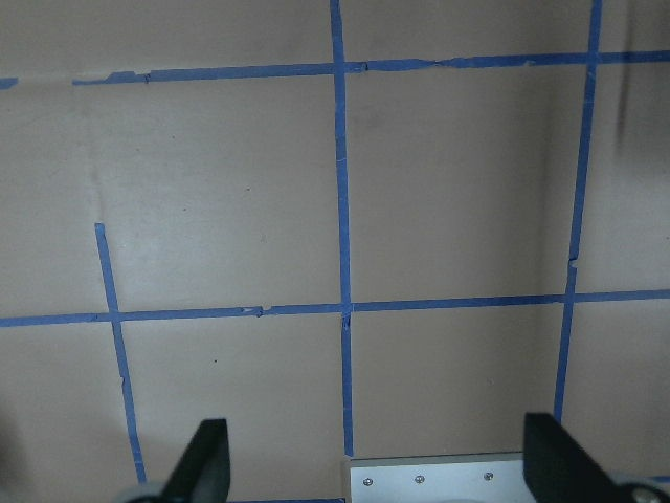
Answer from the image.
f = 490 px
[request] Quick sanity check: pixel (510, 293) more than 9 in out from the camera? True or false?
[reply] true
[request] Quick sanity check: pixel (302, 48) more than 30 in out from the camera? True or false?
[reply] false
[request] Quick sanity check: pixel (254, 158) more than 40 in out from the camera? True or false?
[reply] false
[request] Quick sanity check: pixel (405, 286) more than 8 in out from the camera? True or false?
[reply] true
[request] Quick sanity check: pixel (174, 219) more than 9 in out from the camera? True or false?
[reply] true
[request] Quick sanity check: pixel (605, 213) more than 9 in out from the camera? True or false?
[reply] true
